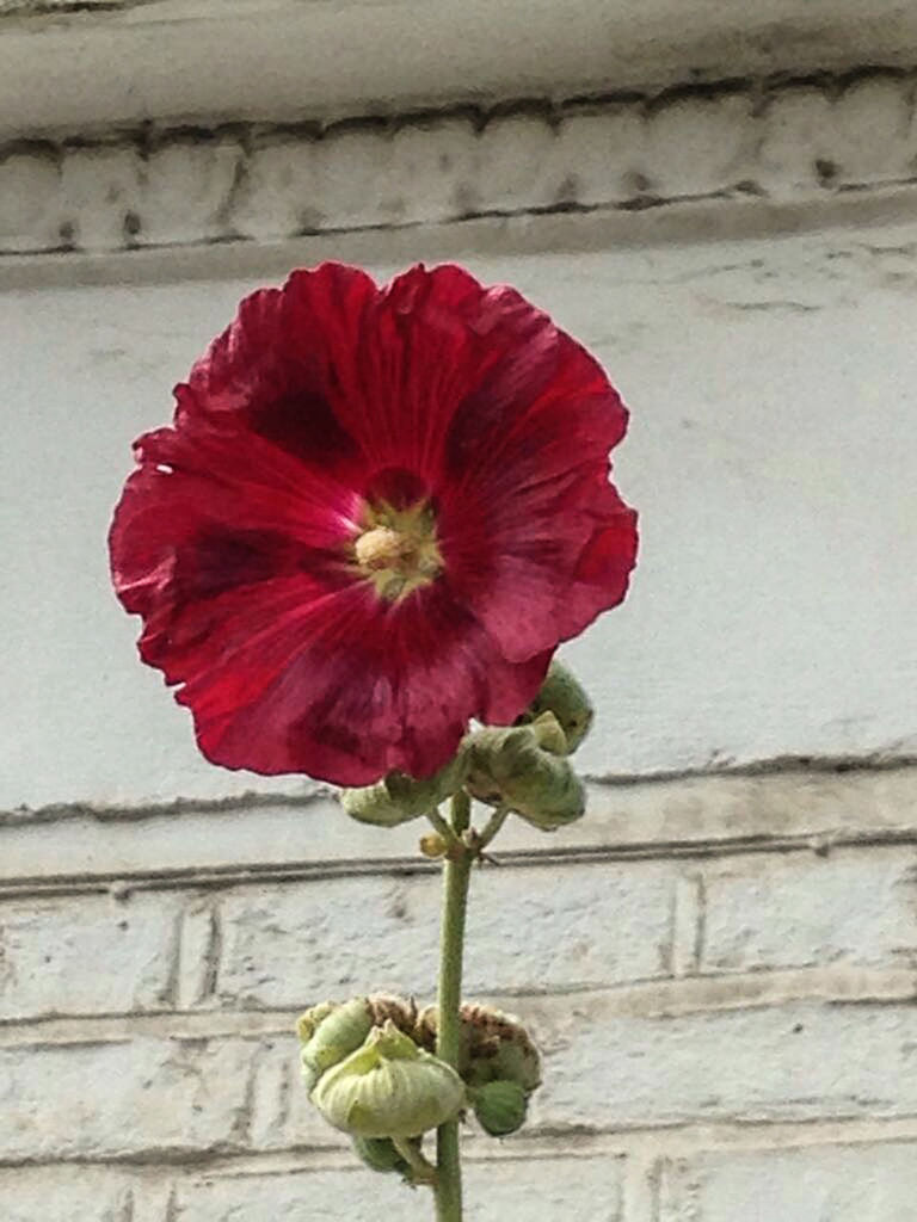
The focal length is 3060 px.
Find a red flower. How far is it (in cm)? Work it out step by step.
Location: (370, 519)
Endpoints: (195, 721), (551, 321)
Apparent size = sqrt((551 - 195)^2 + (721 - 321)^2) = 535 px
Physical size: about 10.5 cm
Distance = focal length * physical size / apparent size = 3060 * 10.5 / 535 = 60.1 cm
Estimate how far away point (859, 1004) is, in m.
0.89
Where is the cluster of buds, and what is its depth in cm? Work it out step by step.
Location: (500, 766)
Endpoints: (354, 818), (591, 722)
Apparent size = sqrt((591 - 354)^2 + (818 - 722)^2) = 256 px
Physical size: about 4.9 cm
Distance = focal length * physical size / apparent size = 3060 * 4.9 / 256 = 58.6 cm
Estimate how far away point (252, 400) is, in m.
0.60
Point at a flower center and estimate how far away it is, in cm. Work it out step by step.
Location: (398, 549)
Endpoints: (395, 600), (400, 510)
Apparent size = sqrt((400 - 395)^2 + (600 - 510)^2) = 90 px
Physical size: about 1.8 cm
Distance = focal length * physical size / apparent size = 3060 * 1.8 / 90 = 61.2 cm
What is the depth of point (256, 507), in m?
0.61
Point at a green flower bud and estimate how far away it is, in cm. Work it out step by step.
Location: (389, 1088)
Endpoints: (312, 1092), (463, 1084)
Apparent size = sqrt((463 - 312)^2 + (1092 - 1084)^2) = 151 px
Physical size: about 2.8 cm
Distance = focal length * physical size / apparent size = 3060 * 2.8 / 151 = 56.7 cm
